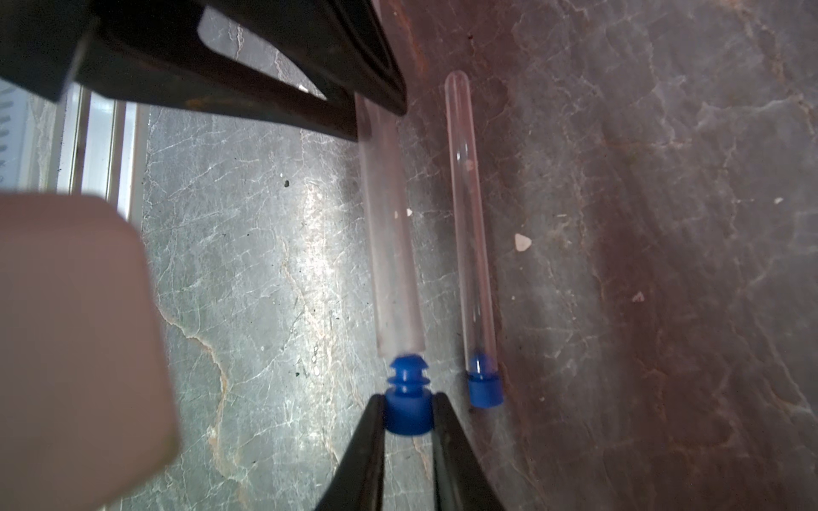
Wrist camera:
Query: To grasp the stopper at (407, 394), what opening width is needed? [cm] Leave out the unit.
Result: 1.4
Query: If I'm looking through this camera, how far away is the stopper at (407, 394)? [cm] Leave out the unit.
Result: 8.9
